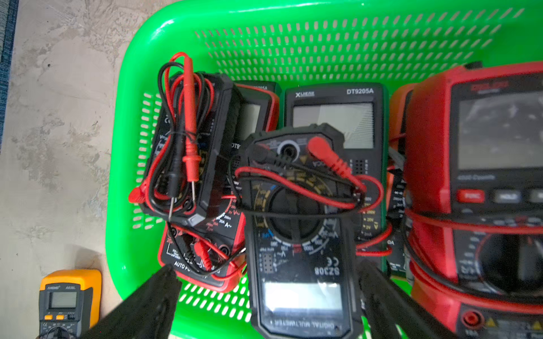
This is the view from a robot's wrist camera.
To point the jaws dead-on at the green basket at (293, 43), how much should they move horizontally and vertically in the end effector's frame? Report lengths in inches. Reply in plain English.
In the end effector's frame, pointing the fingers straight at the green basket at (293, 43) calls for a shift of 0.8 in right and 4.2 in up.
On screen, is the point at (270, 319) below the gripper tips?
Yes.
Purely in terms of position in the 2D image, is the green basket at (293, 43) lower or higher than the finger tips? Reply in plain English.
The green basket at (293, 43) is higher in the 2D image.
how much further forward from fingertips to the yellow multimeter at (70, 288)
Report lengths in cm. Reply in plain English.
Moving straight along its axis, the tool tip reaches the level of the yellow multimeter at (70, 288) after 11.0 cm.
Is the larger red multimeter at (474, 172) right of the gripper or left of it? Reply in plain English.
For alignment with the larger red multimeter at (474, 172), the direction of travel is right.
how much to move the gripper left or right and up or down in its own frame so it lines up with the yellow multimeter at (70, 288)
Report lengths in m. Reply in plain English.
To line the gripper up with the yellow multimeter at (70, 288) in its own frame, it should move 0.290 m left and 0.184 m down.
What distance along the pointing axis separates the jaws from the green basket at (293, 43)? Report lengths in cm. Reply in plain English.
In the pointing direction, the distance still to close between the jaws and the green basket at (293, 43) is 14.4 cm.
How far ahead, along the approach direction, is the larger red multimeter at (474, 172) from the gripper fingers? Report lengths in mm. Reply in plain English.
Along the tool axis, the larger red multimeter at (474, 172) sits beyond the tool tip by 33 mm.
